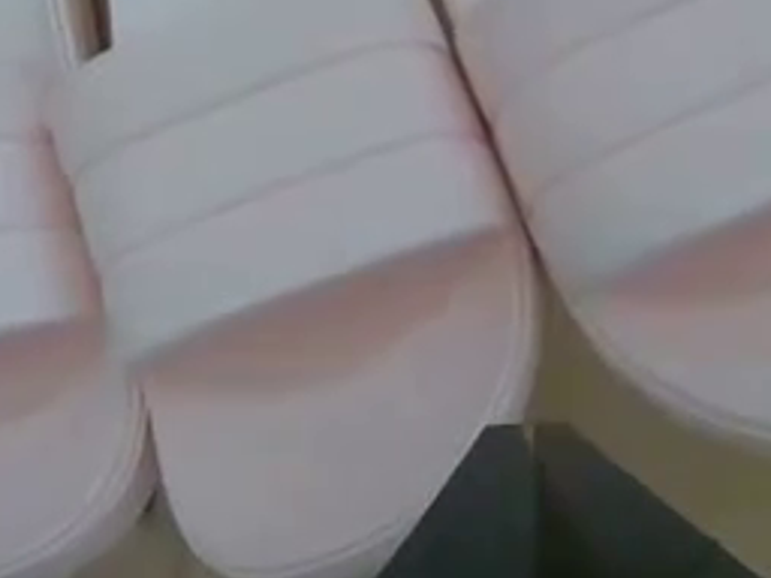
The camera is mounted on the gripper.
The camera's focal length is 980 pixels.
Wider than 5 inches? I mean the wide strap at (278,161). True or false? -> False.
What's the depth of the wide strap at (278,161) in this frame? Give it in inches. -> About 8.4 inches.
